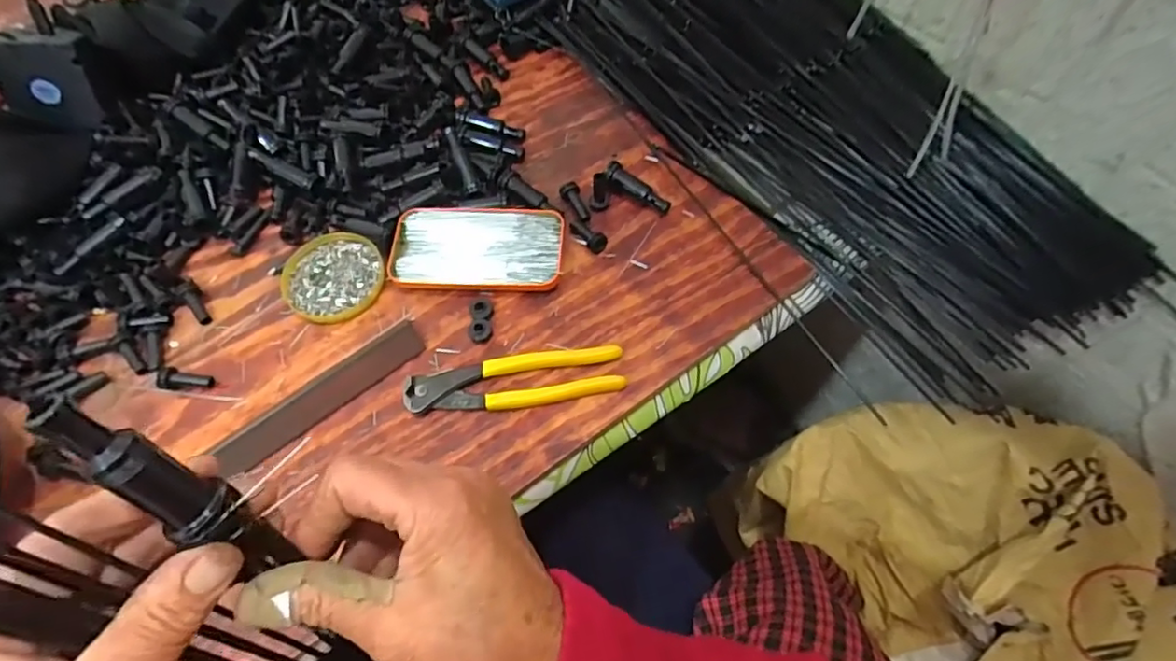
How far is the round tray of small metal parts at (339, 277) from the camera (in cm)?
50.6
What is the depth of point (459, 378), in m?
0.45
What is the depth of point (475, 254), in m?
0.49
